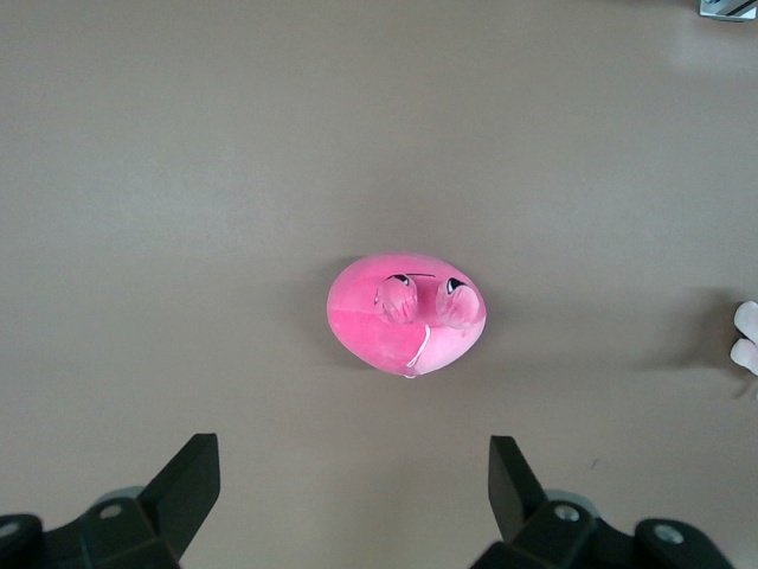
**To get my fingers lined up with the pink toy located at 404,311, which way and how far do I move sideways?**
From here, 3.1 cm to the right.

**Gripper-frame vertical error to the pink toy located at 404,311?**
Around 1.5 cm up, I think.

